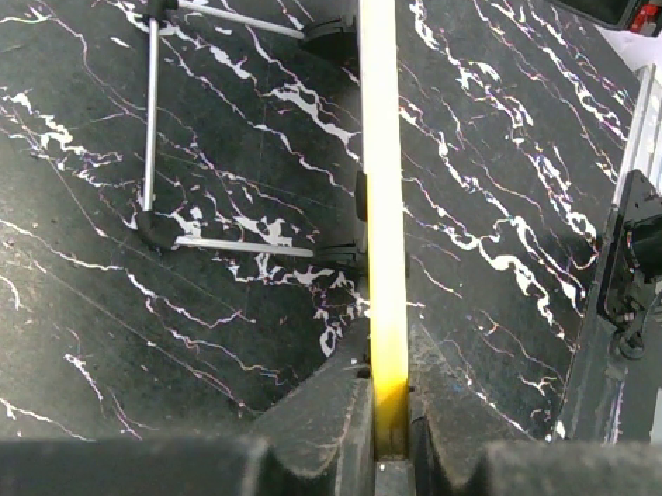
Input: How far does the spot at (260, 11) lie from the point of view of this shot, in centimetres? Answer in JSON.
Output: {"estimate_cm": 42.3}
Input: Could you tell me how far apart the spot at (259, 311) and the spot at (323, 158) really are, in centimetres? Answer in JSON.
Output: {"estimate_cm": 11.9}
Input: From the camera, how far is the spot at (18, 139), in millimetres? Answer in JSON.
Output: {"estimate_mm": 318}
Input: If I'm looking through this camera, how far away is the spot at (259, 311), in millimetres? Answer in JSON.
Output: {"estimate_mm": 361}
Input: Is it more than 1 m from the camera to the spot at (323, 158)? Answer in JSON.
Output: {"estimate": false}
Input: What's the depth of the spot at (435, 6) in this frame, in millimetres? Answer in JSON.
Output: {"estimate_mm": 529}
